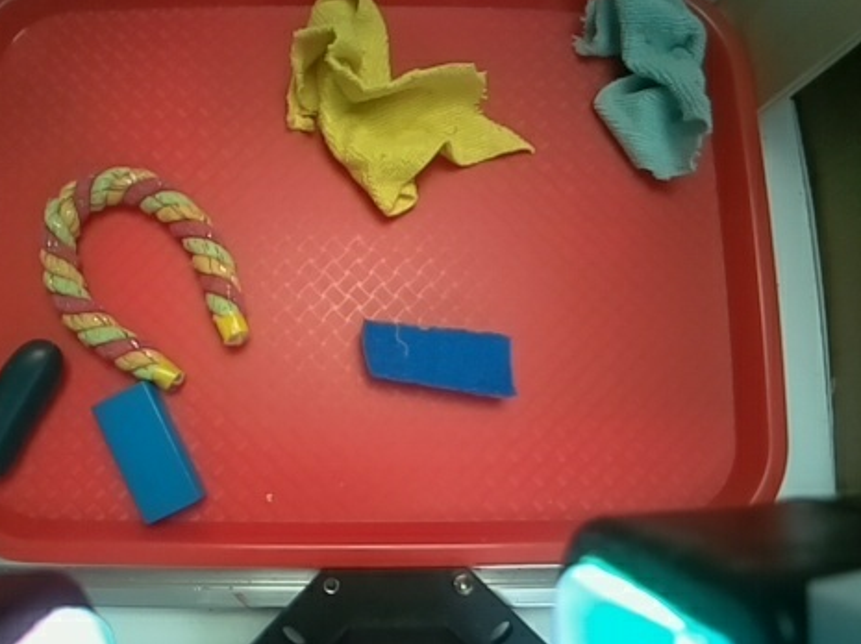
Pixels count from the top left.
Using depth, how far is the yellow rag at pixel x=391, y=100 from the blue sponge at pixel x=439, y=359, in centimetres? 12.5 centimetres
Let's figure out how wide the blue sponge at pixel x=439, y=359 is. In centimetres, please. 2.8 centimetres
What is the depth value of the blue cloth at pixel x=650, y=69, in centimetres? 28.6 centimetres
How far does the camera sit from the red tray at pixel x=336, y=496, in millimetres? 288 millimetres
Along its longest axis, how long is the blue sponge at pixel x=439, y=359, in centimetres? 6.9 centimetres
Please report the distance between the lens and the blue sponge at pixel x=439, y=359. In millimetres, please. 280 millimetres
